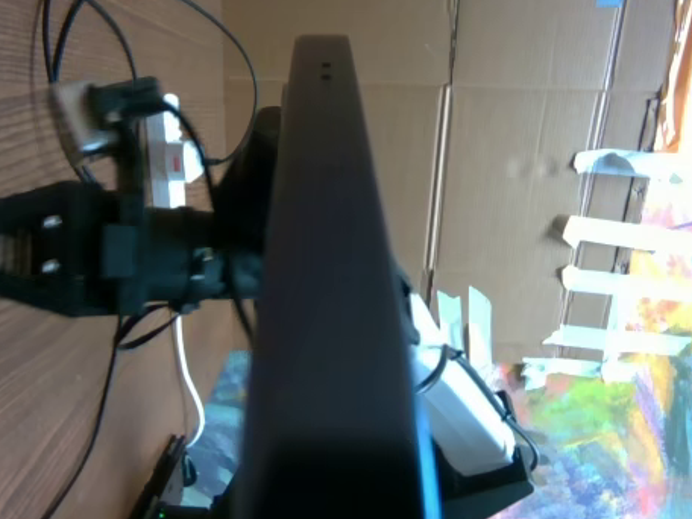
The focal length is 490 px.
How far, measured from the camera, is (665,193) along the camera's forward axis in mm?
1037

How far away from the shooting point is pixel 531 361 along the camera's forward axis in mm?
1155

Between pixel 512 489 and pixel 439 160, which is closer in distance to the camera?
pixel 512 489

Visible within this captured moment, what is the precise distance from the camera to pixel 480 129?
3.260 ft

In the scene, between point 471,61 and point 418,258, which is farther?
point 418,258

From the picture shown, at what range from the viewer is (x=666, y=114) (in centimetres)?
98.3

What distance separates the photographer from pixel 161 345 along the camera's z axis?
0.67 metres

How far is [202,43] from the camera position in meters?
0.81

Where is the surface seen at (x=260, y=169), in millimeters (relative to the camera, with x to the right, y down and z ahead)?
(-46, -48, 263)

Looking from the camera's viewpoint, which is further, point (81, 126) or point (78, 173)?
point (78, 173)

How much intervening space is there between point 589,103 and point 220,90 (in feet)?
2.37

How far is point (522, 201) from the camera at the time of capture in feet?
3.40

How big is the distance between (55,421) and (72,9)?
1.193ft

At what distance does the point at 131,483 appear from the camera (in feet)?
1.93

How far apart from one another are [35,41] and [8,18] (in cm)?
3.2

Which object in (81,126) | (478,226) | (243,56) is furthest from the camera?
(478,226)

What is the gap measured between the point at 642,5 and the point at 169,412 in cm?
109.1

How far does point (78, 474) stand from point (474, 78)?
905 mm

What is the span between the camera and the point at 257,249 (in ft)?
0.98

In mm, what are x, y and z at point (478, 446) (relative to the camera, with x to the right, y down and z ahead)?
(111, 157, 416)

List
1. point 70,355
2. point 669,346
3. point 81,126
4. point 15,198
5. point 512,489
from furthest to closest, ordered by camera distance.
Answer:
point 669,346, point 70,355, point 512,489, point 81,126, point 15,198

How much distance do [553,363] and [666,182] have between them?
45.5 cm

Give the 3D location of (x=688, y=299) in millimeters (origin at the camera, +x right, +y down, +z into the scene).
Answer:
(757, 89, 1112)
